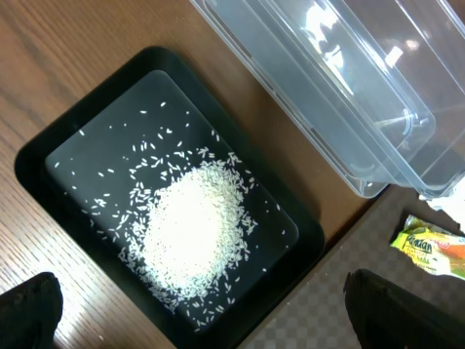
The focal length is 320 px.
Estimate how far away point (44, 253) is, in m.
0.320
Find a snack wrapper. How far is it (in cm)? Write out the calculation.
Pixel: (448, 254)
Opposite edges: (435, 274), (449, 233)
Size in the image = sqrt((449 - 435)^2 + (274 - 233)^2) = 43 px
Actual size ≈ 5.2 cm
Depth = focal length * actual size / size in the image = 320 * 5.2 / 43 = 38.7 cm
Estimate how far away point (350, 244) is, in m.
0.368
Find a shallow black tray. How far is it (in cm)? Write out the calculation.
Pixel: (85, 141)
Opposite edges: (81, 100), (275, 304)
Size in the image = sqrt((275 - 81)^2 + (304 - 100)^2) = 282 px
Actual size ≈ 29.1 cm
Depth = focal length * actual size / size in the image = 320 * 29.1 / 282 = 33.0 cm
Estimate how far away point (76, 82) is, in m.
0.328
